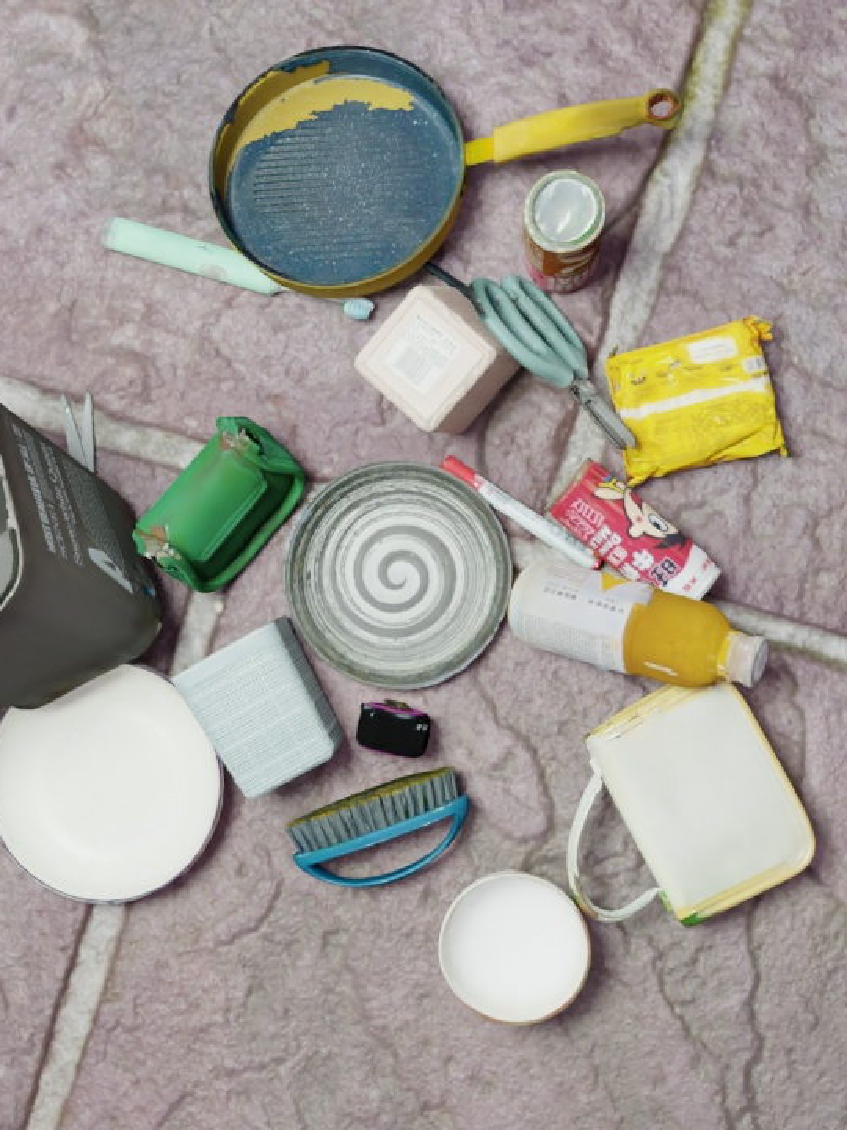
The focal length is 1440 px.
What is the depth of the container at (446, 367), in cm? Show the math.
Edge pixels: (388, 315), (488, 404)
Actual size ~ 10.0 cm
Apparent size = sqrt((488 - 388)**2 + (404 - 315)**2) = 134 px
Depth = focal length * actual size / apparent size = 1440 * 10.0 / 134 = 107.5 cm
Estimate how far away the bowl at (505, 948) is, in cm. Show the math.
Edge pixels: (437, 950), (592, 950)
Actual size ~ 11.8 cm
Apparent size = 592 - 437 = 155 px
Depth = focal length * actual size / apparent size = 1440 * 11.8 / 155 = 109.6 cm
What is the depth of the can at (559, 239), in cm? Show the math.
Edge pixels: (563, 170), (563, 294)
Actual size ~ 9.1 cm
Apparent size = 294 - 170 = 124 px
Depth = focal length * actual size / apparent size = 1440 * 9.1 / 124 = 105.7 cm
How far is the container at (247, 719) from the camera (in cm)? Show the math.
Edge pixels: (227, 645), (301, 776)
Actual size ~ 11.5 cm
Apparent size = sqrt((301 - 227)**2 + (776 - 645)**2) = 150 px
Depth = focal length * actual size / apparent size = 1440 * 11.5 / 150 = 110.4 cm
